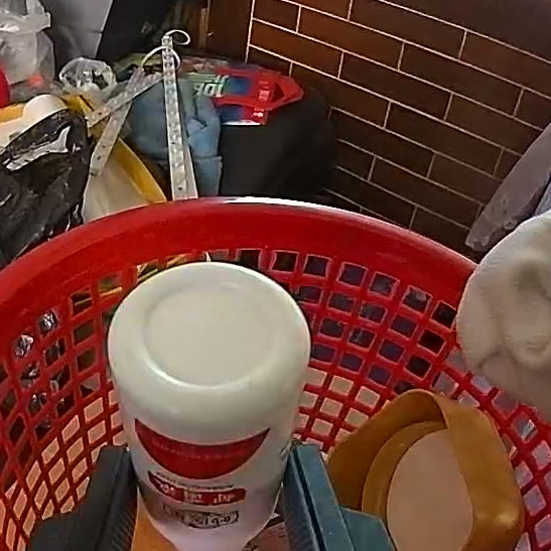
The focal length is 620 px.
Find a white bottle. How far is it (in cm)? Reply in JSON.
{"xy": [212, 339], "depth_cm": 8.9}
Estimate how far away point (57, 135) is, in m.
0.563
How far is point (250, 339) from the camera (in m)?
0.090
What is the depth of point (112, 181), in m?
0.683
